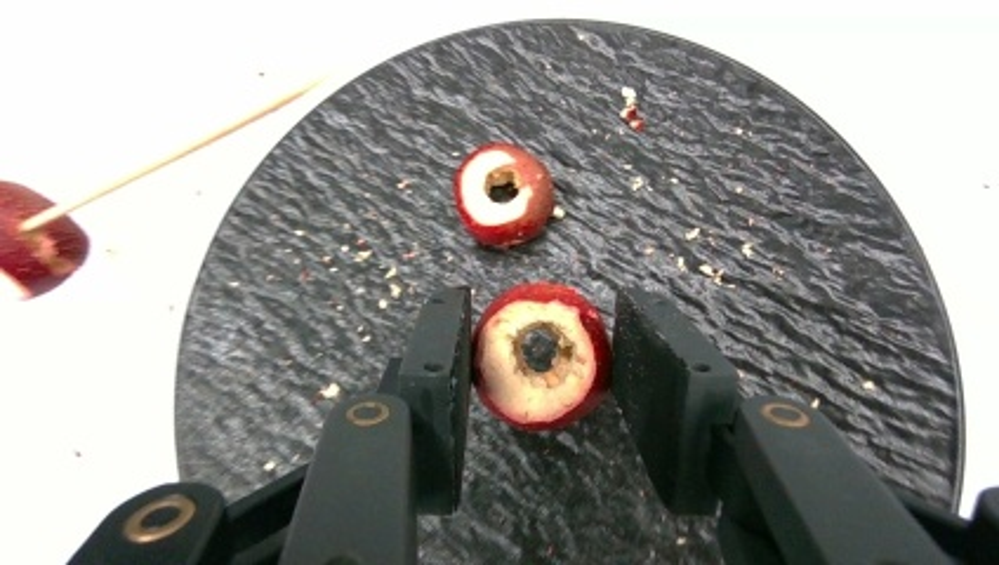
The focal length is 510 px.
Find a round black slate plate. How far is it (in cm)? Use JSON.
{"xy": [342, 241], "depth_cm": 16.5}
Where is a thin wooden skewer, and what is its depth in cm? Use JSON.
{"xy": [50, 215], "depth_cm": 12.8}
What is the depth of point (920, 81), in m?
0.153
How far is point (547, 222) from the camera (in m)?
0.156
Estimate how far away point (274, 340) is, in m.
0.161
